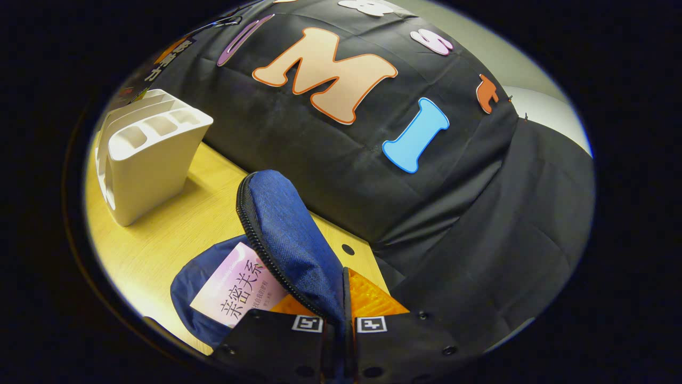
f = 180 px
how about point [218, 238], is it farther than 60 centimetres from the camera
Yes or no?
no

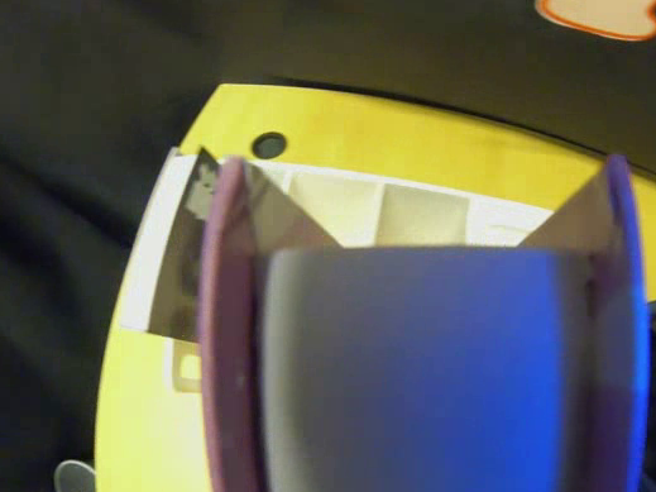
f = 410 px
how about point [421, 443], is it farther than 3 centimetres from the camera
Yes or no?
yes

